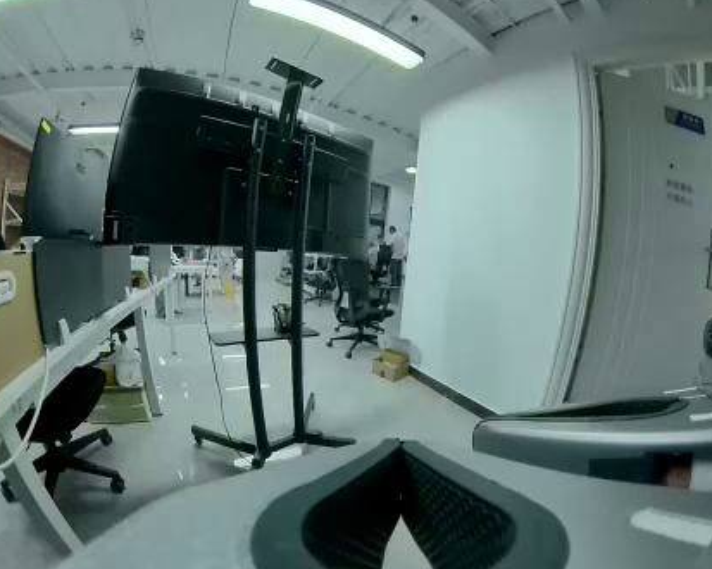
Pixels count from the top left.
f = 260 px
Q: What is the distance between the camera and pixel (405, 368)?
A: 2.103 metres.
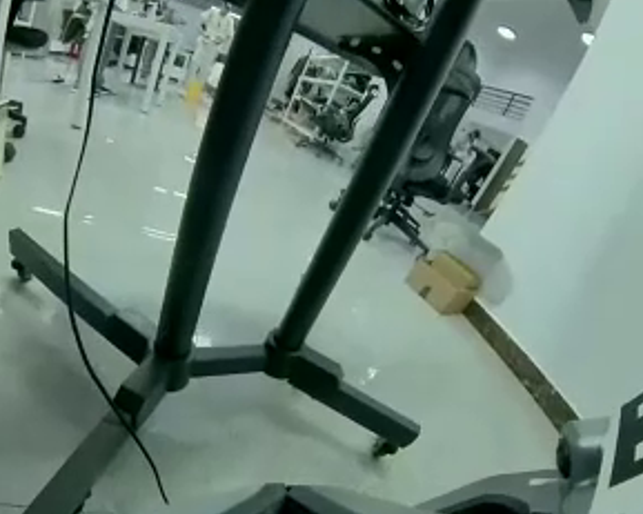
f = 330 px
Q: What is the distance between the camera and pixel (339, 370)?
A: 0.534 metres.
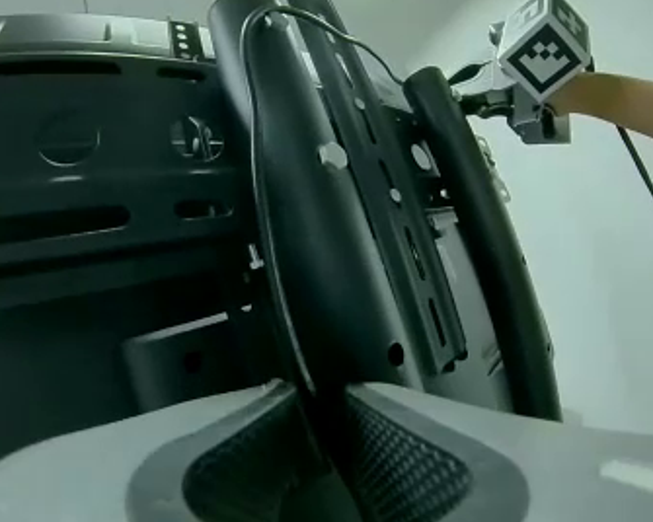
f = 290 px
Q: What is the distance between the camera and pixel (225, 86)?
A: 0.137 metres.
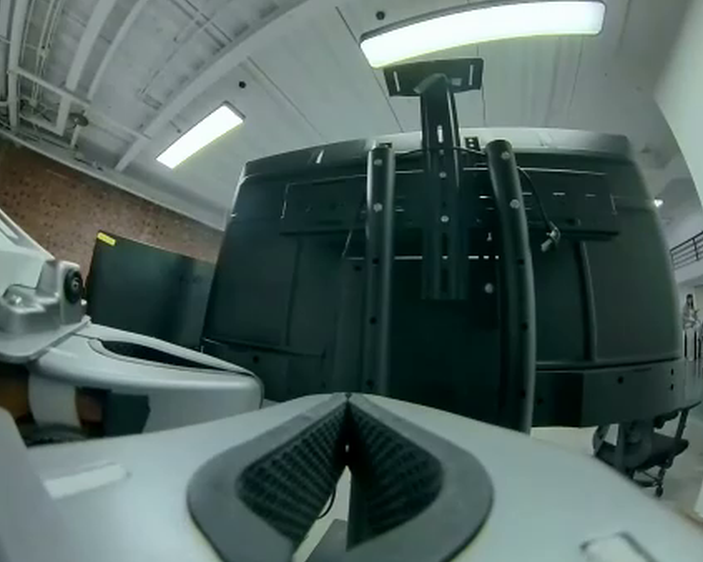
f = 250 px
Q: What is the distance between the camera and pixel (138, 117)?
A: 1.680 metres.
